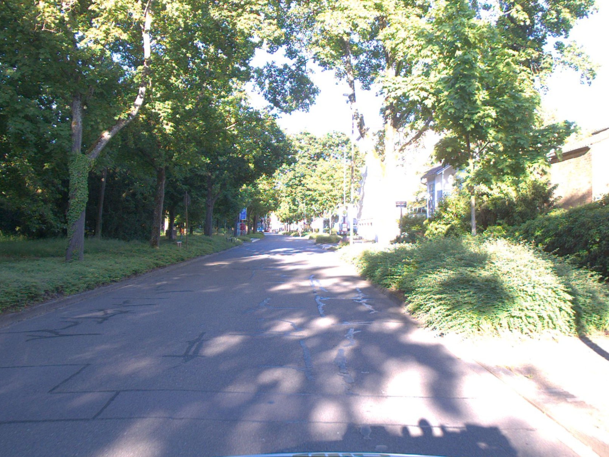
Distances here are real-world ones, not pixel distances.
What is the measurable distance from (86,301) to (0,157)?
51.1 feet

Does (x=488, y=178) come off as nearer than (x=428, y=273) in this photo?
No

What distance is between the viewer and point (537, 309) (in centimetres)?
847

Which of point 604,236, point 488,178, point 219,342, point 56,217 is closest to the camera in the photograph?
point 219,342

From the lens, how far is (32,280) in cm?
1244

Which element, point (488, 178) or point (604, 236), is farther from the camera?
point (604, 236)

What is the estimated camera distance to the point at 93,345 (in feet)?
27.2

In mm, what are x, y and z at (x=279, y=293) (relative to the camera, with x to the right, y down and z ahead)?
(-596, 1486, 14766)

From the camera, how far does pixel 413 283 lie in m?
11.6

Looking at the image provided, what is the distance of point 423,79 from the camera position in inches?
551

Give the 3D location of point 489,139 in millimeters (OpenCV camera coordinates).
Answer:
(3926, -1792, 13002)

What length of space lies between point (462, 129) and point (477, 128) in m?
0.63

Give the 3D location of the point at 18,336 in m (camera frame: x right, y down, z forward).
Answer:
(-4.27, 1.54, 9.20)

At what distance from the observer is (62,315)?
1135 centimetres

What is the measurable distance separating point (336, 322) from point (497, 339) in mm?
2942

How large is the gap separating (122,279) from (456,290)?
438 inches

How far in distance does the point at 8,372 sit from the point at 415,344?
198 inches

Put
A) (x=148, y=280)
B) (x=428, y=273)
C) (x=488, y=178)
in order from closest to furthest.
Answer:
(x=428, y=273) < (x=488, y=178) < (x=148, y=280)

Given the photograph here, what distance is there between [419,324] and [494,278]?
1.64m

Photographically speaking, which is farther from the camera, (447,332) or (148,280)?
(148,280)

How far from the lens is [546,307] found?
333 inches

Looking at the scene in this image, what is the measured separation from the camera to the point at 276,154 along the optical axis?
44.8 meters

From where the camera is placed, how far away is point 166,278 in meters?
19.6
